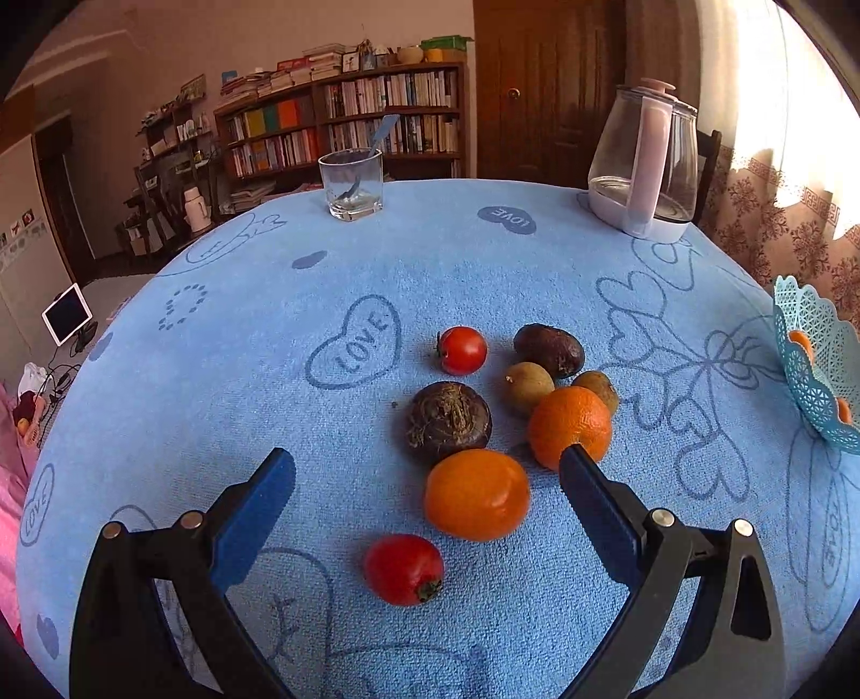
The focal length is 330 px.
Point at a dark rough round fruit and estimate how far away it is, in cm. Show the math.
Position in the image: (448, 422)
Opposite edges: (406, 433), (487, 405)
Apparent span = √((487 - 406)² + (433 - 405)²) = 86 px
Real span ≈ 3.8 cm
Distance = focal length × real span / apparent span = 330 × 3.8 / 86 = 14.6 cm
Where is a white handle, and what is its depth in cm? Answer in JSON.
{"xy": [643, 166], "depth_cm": 23.1}
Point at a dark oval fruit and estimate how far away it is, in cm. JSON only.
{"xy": [550, 350], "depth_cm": 16.1}
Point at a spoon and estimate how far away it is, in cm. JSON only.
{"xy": [385, 130], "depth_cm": 28.0}
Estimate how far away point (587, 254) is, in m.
0.278
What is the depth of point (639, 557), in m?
0.054
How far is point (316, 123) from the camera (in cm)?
150.2
